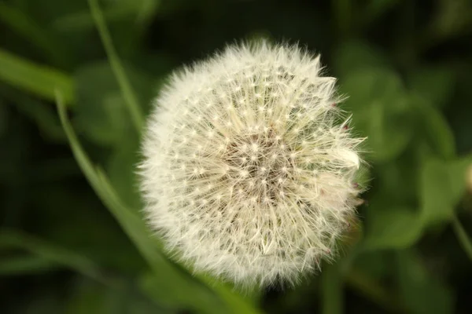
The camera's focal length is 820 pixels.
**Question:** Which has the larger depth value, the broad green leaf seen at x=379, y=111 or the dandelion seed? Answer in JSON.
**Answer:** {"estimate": "broad green leaf"}

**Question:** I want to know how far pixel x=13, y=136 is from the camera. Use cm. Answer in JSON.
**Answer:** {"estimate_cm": 21.6}

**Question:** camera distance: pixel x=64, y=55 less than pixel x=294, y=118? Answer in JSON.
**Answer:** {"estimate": false}

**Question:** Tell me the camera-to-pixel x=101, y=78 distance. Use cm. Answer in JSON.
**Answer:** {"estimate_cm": 20.2}

